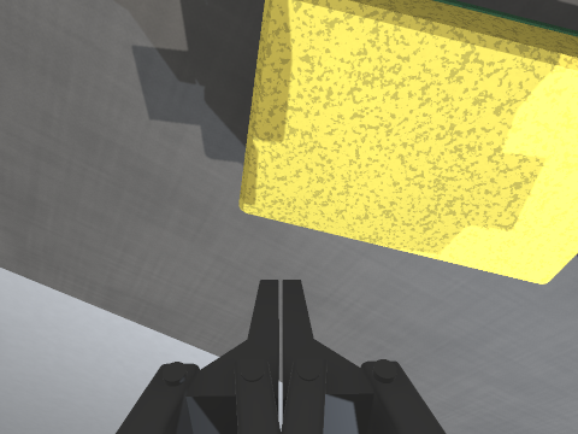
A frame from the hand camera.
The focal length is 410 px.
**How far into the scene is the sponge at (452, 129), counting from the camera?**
101 mm

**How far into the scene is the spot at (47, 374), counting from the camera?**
2413 mm

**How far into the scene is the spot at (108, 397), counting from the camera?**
2501 mm

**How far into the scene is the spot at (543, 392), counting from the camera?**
225 mm

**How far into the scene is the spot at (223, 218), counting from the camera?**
175 mm

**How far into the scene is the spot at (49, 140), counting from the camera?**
161 mm

